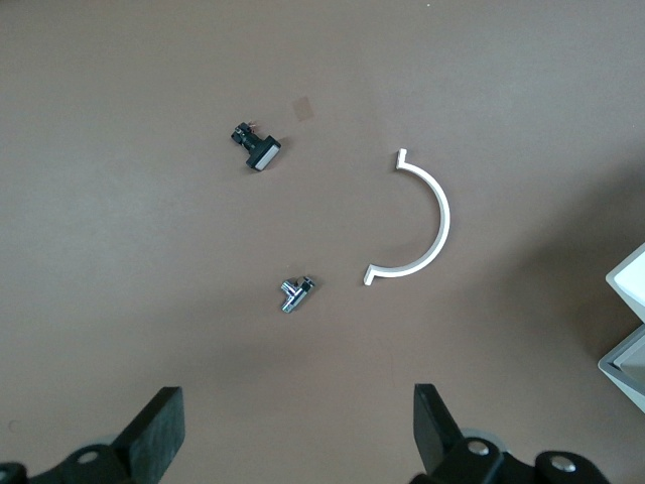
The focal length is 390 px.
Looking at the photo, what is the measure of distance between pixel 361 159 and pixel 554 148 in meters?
0.27

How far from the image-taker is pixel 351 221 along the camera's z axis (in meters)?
0.56

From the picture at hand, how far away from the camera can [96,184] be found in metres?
0.57

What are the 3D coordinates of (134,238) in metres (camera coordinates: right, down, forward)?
(-0.284, -0.012, 0.577)

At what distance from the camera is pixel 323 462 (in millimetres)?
609

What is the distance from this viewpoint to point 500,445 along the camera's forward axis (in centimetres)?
59.0

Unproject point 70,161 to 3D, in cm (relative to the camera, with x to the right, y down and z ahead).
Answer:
(-37.4, -12.4, 56.7)

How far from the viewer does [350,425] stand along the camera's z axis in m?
0.60

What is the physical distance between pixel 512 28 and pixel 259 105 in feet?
1.16

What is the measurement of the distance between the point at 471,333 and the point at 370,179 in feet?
0.88

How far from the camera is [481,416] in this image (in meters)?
0.59

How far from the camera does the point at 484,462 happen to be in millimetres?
98

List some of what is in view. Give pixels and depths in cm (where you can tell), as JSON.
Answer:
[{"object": "small silver metal fitting", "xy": [296, 294], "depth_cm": 56.0}, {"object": "white half-ring", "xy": [444, 215]}]

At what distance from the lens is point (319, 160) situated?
0.55 m

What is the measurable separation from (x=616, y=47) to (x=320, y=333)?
556mm

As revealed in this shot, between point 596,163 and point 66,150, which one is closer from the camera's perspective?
point 596,163

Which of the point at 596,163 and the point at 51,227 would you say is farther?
the point at 51,227
